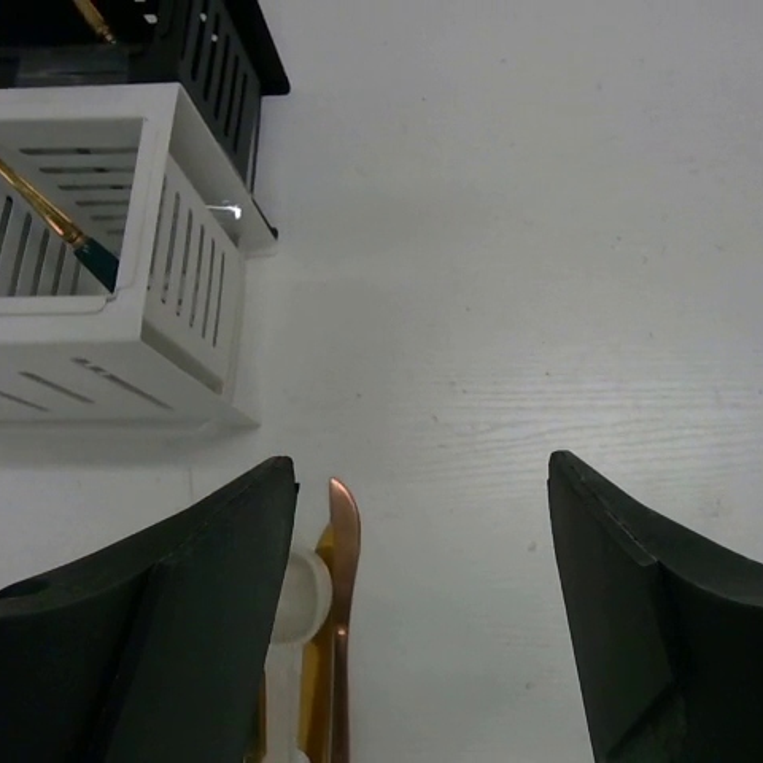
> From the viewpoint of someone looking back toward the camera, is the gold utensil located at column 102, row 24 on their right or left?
right
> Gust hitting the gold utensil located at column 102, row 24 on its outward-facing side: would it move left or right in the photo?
right
